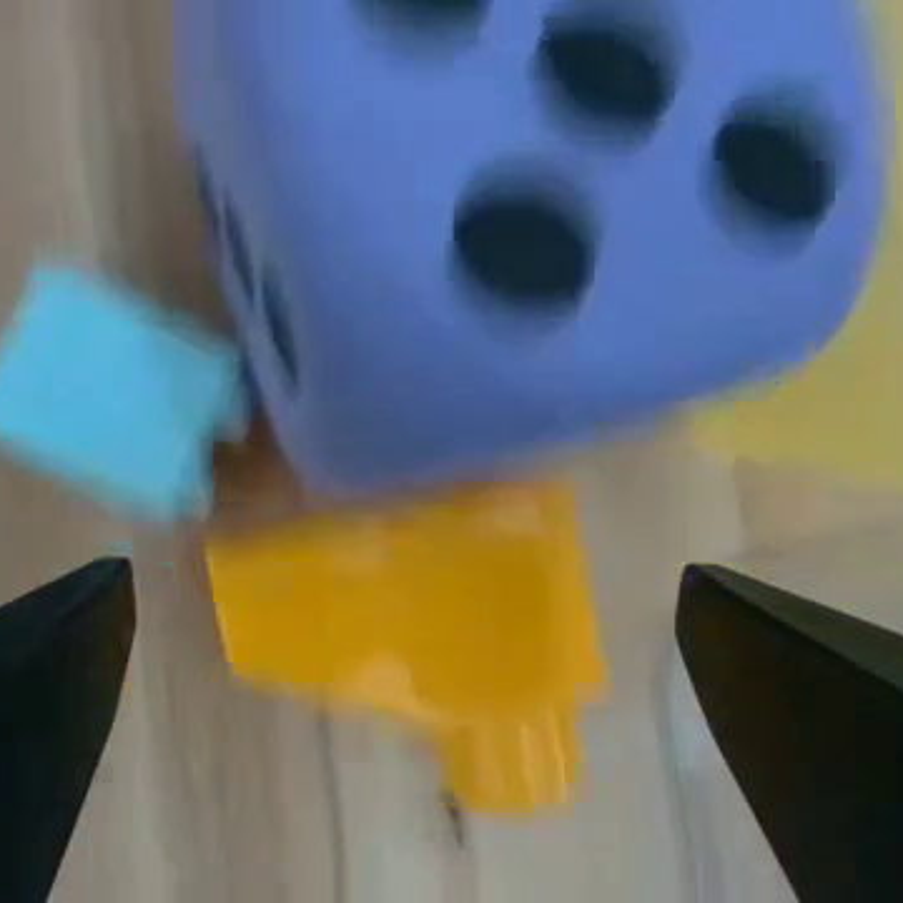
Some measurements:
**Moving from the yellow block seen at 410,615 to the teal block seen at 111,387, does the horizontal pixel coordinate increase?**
No.

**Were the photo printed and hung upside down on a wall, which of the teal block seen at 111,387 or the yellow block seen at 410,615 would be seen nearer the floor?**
The teal block.

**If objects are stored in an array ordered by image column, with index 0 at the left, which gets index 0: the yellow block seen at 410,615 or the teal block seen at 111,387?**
The teal block.

